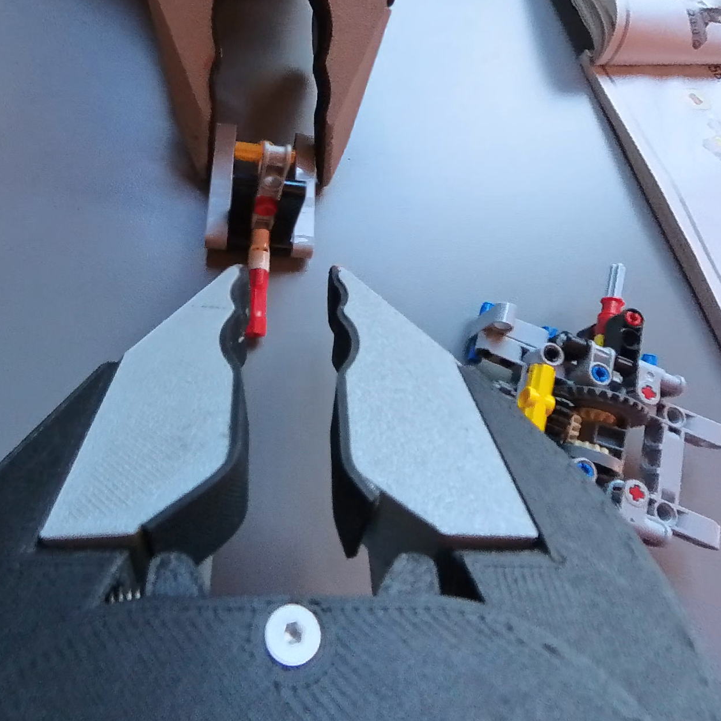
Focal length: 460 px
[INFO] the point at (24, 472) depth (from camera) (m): 0.066
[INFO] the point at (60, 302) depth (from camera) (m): 0.146
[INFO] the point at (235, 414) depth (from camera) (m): 0.081
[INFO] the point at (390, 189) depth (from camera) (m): 0.196
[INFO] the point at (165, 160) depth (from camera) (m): 0.171
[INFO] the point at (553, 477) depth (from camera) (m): 0.080
